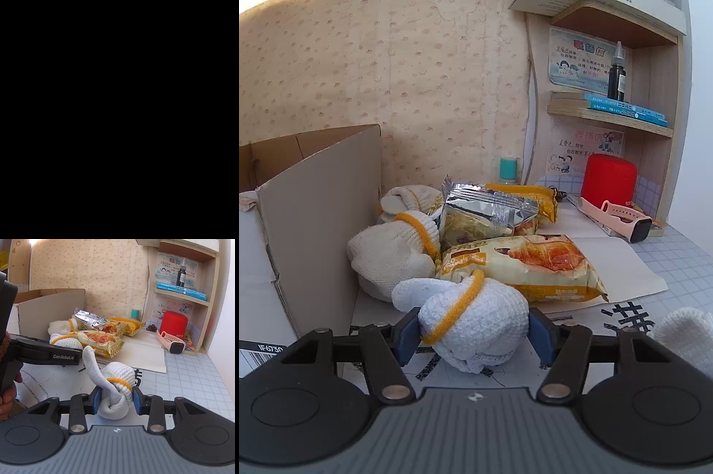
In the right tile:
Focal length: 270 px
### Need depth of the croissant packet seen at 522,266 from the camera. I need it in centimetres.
Estimated at 17.3 centimetres.

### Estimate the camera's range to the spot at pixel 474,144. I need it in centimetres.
It's roughly 41.6 centimetres from the lens.

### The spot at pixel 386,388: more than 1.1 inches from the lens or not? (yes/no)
Yes

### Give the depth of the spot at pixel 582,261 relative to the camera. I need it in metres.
The camera is 0.180 metres from the spot at pixel 582,261.

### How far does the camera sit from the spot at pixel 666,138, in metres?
0.309 metres.

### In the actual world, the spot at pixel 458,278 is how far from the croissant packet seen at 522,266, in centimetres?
4.3 centimetres

